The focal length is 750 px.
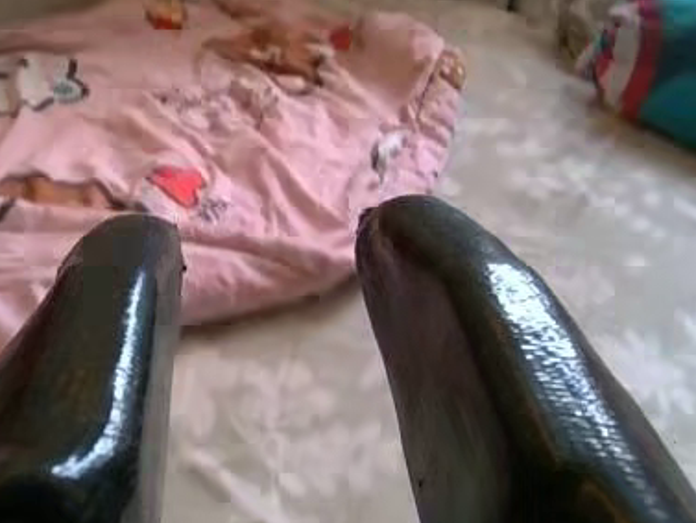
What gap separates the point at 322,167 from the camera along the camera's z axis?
0.804m

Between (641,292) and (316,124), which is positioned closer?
(641,292)

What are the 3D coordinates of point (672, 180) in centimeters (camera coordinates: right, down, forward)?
(38.3, -9.7, 93.6)

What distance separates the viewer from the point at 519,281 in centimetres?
7.4

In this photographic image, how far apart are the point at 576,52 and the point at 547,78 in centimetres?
8.2

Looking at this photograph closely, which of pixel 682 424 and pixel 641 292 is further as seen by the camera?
pixel 641 292

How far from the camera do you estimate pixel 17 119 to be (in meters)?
0.789

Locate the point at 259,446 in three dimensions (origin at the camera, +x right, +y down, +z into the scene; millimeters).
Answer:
(-62, 128, 512)

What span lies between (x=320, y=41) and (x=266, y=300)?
592 millimetres

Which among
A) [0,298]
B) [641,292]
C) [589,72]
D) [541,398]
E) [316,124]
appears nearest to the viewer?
[541,398]

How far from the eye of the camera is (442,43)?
101.0cm

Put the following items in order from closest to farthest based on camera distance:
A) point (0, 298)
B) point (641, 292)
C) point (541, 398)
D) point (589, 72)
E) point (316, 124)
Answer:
point (541, 398), point (0, 298), point (641, 292), point (316, 124), point (589, 72)

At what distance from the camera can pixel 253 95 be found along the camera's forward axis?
924mm

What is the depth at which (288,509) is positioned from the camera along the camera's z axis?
475mm

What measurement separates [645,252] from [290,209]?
366mm

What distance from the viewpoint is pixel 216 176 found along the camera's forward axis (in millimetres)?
756

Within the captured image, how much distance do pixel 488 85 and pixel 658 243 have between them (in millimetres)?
388

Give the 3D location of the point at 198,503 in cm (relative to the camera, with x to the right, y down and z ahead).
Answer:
(-9.5, 15.4, 46.5)

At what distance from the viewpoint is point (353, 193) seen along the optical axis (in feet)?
2.529

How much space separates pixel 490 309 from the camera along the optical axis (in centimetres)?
7.0

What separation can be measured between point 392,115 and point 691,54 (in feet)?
1.224

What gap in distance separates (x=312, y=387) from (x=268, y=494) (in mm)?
105
